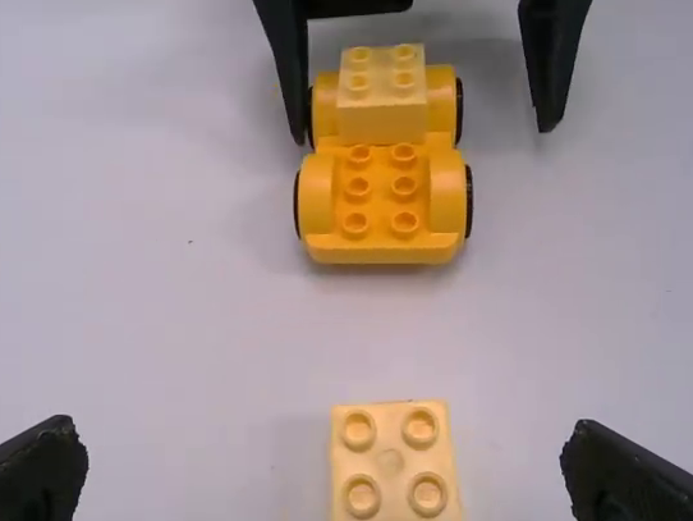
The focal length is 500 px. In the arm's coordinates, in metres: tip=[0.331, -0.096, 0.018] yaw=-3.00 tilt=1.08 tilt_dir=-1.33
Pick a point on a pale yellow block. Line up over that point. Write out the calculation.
Pale yellow block: at (382, 81)
Spot straight below the gripper: (349, 485)
Gap right in the picture ≈ 0.021 m
Gap up in the picture ≈ 0.133 m
Picture right, in the arm's axes = (cos(yaw), sin(yaw)) = (cos(-3.00), sin(-3.00)) = (-0.990, -0.141)
Picture up, in the arm's axes = (-sin(yaw), cos(yaw)) = (0.141, -0.990)
Move = gap right · picture right + gap up · picture up = 0.021 · (-0.990, -0.141) + 0.133 · (0.141, -0.990) = (-0.002, -0.135) m
Goal = tip + move = (0.331, -0.096) + (-0.002, -0.135) = (0.329, -0.231) m
Distance to move = √((-0.002)² + (-0.135)²) = 0.135 m
Lined up to begin with (within 0.02 m)? 0.135 ≥ 0.02, so no
